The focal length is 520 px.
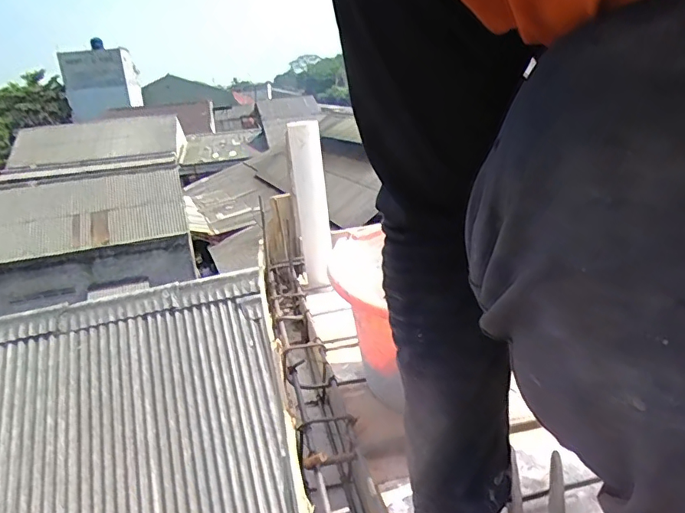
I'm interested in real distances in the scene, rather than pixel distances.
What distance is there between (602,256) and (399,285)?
22.3 cm

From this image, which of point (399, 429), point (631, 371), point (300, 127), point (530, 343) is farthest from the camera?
point (300, 127)

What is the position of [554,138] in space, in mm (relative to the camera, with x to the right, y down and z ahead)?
(66, -37, 162)

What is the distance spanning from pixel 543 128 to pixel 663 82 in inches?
1.35

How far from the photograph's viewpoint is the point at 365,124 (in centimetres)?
32.6

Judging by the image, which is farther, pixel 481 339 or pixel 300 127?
pixel 300 127

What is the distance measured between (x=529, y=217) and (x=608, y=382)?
6.3 centimetres

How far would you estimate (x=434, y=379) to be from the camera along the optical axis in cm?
35.0

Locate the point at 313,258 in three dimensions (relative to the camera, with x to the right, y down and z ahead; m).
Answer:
(-0.059, 0.004, 1.064)

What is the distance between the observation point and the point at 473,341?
0.36m

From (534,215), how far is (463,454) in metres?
0.22

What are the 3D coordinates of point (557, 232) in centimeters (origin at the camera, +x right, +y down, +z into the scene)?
(6.9, -0.8, 16.7)

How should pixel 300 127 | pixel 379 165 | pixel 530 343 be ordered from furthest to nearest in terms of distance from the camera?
pixel 300 127, pixel 379 165, pixel 530 343

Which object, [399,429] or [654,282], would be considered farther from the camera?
[399,429]

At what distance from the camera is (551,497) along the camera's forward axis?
506 millimetres

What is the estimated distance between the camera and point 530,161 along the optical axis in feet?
0.56

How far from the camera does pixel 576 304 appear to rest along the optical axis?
16.8cm

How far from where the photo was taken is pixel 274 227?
119.0 centimetres

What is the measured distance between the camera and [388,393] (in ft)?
2.24

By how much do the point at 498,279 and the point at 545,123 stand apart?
0.07 meters

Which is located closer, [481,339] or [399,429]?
[481,339]

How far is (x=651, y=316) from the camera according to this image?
15.5 cm

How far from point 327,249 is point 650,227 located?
922 mm
